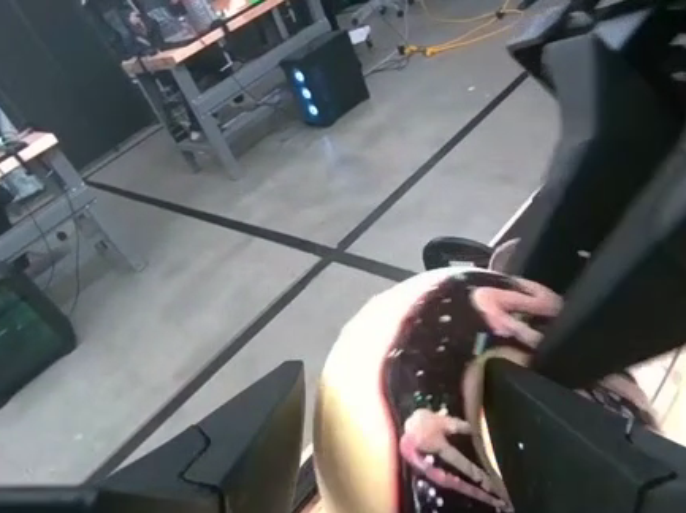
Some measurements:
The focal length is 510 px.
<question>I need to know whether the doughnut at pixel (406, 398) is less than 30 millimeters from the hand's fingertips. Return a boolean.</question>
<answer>true</answer>
